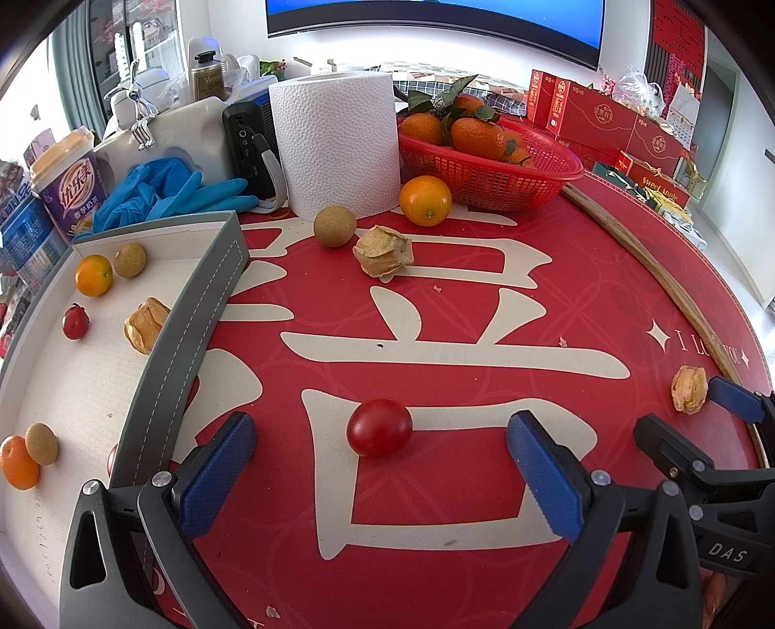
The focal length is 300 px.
Input: Moving straight at a fixed speed, which of the longan or the red cherry tomato @ (379, 426) would take the camera fewer seconds to touch?
Output: The red cherry tomato.
Input: First claim: the red cherry tomato @ (379, 426) is not nearer the camera than the kumquat. Second claim: the kumquat is not nearer the camera than the red cherry tomato @ (379, 426). Which is mistaken, the first claim or the second claim?
Output: The first claim.
Input: Which of the red cherry tomato @ (379, 426) or the kumquat survives longer if the picture is cropped downward from its top?
Output: The red cherry tomato.
